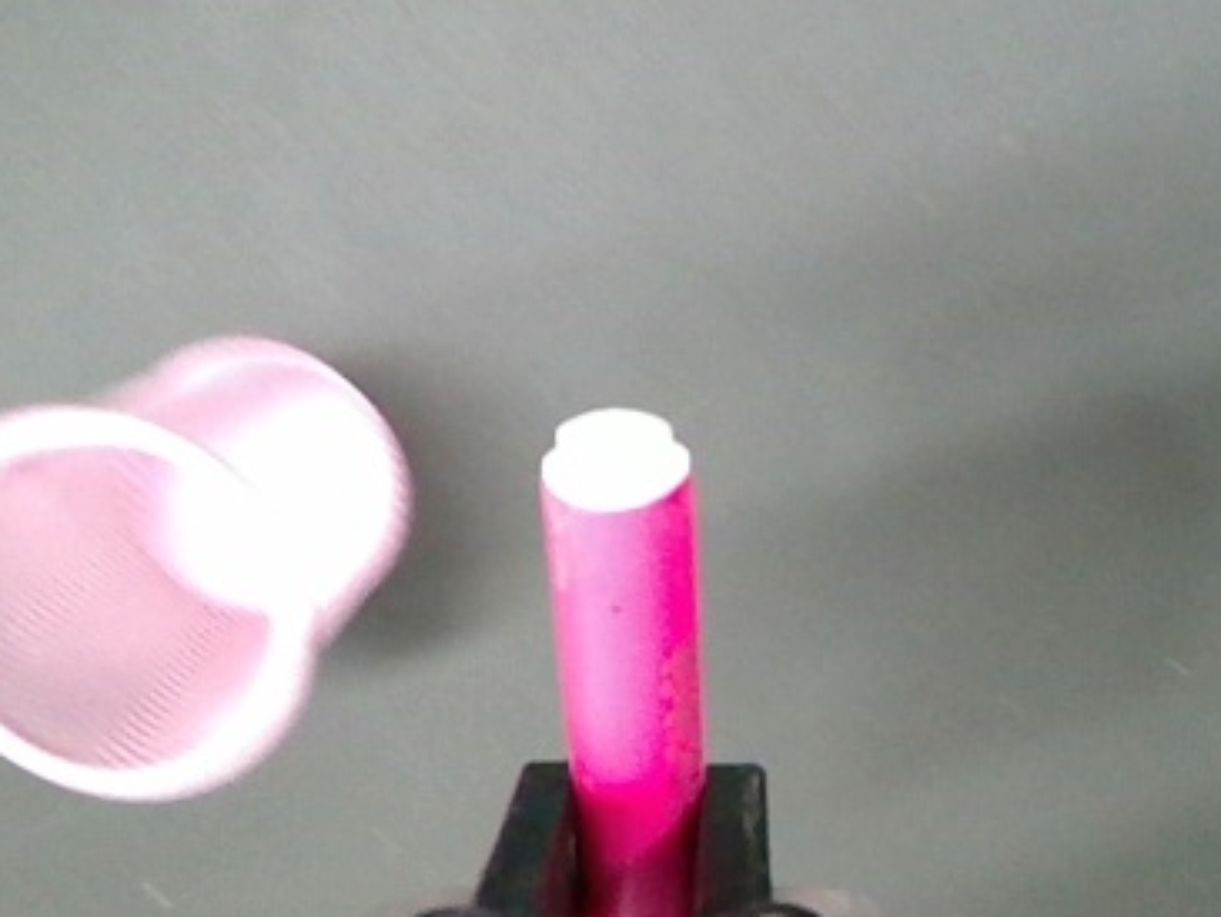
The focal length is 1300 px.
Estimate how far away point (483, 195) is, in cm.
35.8
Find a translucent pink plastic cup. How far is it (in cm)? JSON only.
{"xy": [148, 560], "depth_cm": 35.9}
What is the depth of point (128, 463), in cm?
34.2
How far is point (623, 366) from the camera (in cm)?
36.8
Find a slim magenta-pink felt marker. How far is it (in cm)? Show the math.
Position in the image: (620, 627)
Opposite edges: (576, 796), (703, 785)
Apparent size = sqrt((703 - 576)**2 + (796 - 785)**2) = 127 px
Actual size ~ 1.4 cm
Distance from the camera = focal length * actual size / apparent size = 1300 * 1.4 / 127 = 14.3 cm
